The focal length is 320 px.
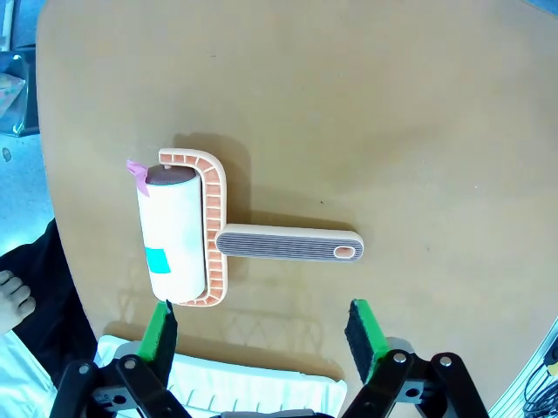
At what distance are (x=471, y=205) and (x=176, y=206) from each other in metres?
0.23

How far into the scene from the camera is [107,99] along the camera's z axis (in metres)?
0.22

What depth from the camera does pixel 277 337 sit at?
0.31 m

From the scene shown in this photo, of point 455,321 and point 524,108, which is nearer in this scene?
point 524,108

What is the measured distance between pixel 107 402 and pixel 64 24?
0.955ft

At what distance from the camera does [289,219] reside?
0.840ft

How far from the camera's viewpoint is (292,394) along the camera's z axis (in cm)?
30.3

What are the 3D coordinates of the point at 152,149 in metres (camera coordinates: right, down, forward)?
(-0.102, -0.052, 0.236)

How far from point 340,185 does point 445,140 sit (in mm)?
90

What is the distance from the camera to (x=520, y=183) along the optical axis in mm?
213

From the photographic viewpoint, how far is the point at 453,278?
26.4cm

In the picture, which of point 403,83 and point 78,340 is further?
point 78,340

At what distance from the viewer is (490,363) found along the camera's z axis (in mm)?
317

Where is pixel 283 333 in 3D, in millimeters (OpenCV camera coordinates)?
(4, 123, 309)

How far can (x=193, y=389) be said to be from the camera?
1.000 ft

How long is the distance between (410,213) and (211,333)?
0.757 feet

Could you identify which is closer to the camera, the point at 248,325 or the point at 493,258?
the point at 493,258

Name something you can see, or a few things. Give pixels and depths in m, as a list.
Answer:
- table (392, 104): 0.206 m
- lint roller (188, 231): 0.218 m
